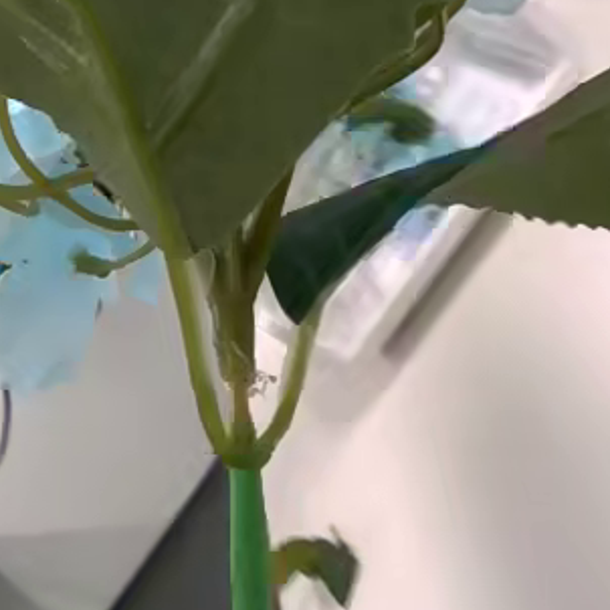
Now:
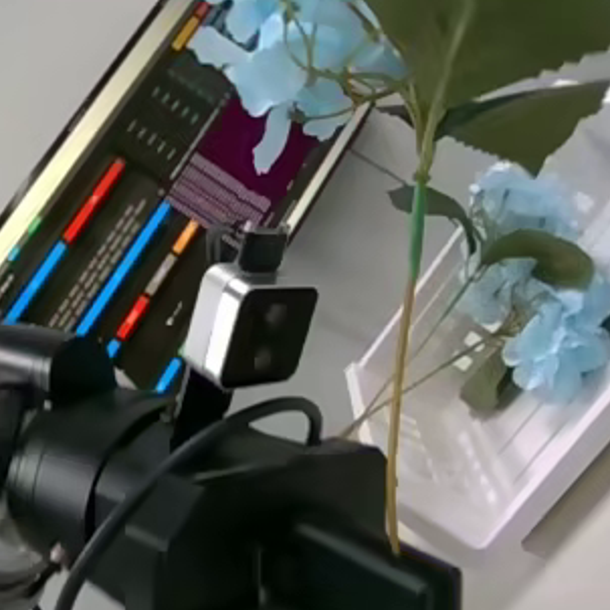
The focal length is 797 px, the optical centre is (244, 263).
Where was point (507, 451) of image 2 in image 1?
[373, 286]
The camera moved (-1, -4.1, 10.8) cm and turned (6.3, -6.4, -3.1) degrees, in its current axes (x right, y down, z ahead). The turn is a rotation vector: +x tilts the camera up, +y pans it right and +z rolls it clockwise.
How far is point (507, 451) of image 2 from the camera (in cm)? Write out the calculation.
Match in image 1: (373, 286)
Lens distortion: small
With the camera's turn undone = (373, 286) rotated by (-6.3, 6.4, 3.1) degrees = (464, 386)
Parallax in y = 386 - 451 = -65 px
Pixels from centre = 386 - 263 = 123 px
Depth = (focal length · move down - pixels from centre · move ahead) / parallax = (797 · (-4.1) - 123 · 10.8) / (-65) = (-3267.7 - 1328.4) / (-65) = -4596.1 / (-65) = 70.7 cm
